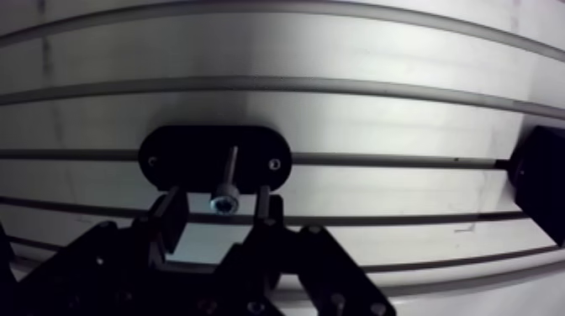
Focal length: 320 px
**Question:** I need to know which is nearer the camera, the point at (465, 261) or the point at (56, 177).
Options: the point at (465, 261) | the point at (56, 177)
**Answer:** the point at (56, 177)

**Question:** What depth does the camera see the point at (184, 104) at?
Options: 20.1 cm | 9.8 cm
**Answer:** 20.1 cm

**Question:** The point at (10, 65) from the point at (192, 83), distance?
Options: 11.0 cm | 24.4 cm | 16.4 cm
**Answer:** 16.4 cm

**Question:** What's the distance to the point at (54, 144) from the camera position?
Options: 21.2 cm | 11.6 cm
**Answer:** 21.2 cm

